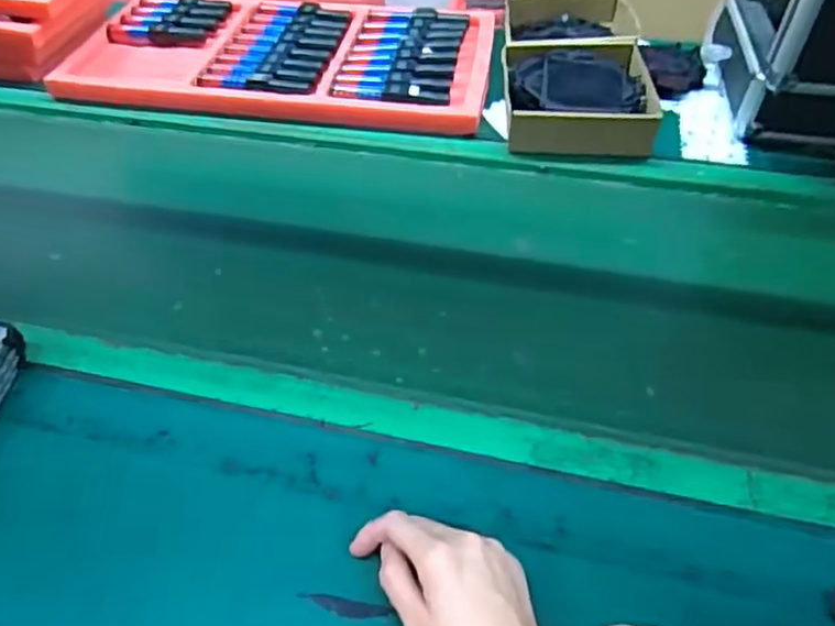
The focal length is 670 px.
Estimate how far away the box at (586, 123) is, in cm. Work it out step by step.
Edges: (506, 97), (659, 98)
Actual size ≈ 19.0 cm
Size in the image = √((659 - 506)² + (98 - 97)²) = 153 px
Distance from the camera = focal length · actual size / size in the image = 670 · 19.0 / 153 = 83.2 cm
